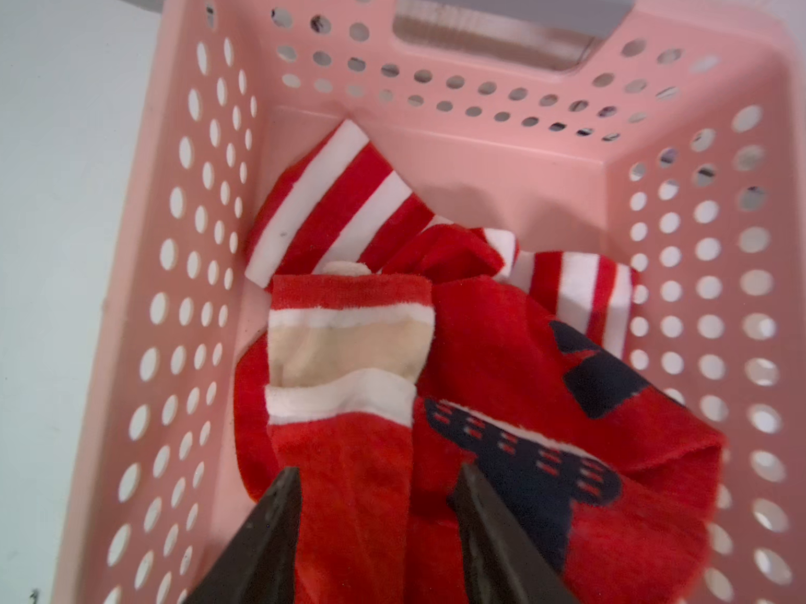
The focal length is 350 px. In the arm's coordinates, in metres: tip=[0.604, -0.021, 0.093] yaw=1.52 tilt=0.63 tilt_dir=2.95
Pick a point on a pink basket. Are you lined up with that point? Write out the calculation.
Pink basket: at (671, 185)
Spot straight below the gripper: (378, 471)
Gap right in the image ~ 0.138 m
Gap up in the image ~ 0.102 m
Image right, in the arm's axes = (cos(yaw), sin(yaw)) = (cos(1.52), sin(1.52)) = (0.051, 0.999)
Image up, in the arm's axes = (-sin(yaw), cos(yaw)) = (-0.999, 0.051)
Move = gap right * image right + gap up * image up = 0.138 * (0.051, 0.999) + 0.102 * (-0.999, 0.051) = (-0.095, 0.143) m
New position = tip + move = (0.604, -0.021) + (-0.095, 0.143) = (0.509, 0.122) m
Distance to move = sqrt((-0.095)**2 + 0.143**2) = 0.172 m
Lined up (within 0.02 m)? 0.172 >= 0.02, so no
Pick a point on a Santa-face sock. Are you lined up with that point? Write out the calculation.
Santa-face sock: at (351, 328)
Spot straight below the gripper: (378, 471)
Gap right in the image ~ -0.008 m
Gap up in the image ~ 0.041 m
Image right, in the arm's axes = (cos(yaw), sin(yaw)) = (cos(1.52), sin(1.52)) = (0.051, 0.999)
Image up, in the arm's axes = (-sin(yaw), cos(yaw)) = (-0.999, 0.051)
Move = gap right * image right + gap up * image up = -0.008 * (0.051, 0.999) + 0.041 * (-0.999, 0.051) = (-0.041, -0.006) m
New position = tip + move = (0.604, -0.021) + (-0.041, -0.006) = (0.563, -0.027) m
Distance to move = sqrt((-0.041)**2 + (-0.006)**2) = 0.041 m
Lined up (within 0.02 m)? 0.041 >= 0.02, so no
